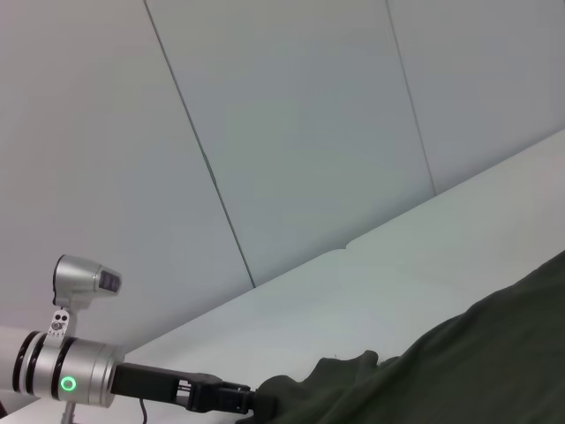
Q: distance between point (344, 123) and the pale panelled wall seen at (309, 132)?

Approximately 2.6 inches.

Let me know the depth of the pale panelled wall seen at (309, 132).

Approximately 34.3 inches.

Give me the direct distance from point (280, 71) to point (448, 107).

Approximately 13.1 inches.

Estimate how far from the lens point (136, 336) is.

Approximately 32.0 inches.

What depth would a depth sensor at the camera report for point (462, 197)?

Approximately 36.3 inches.

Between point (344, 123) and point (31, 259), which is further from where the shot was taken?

Point (344, 123).

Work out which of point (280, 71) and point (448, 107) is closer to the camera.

Point (280, 71).

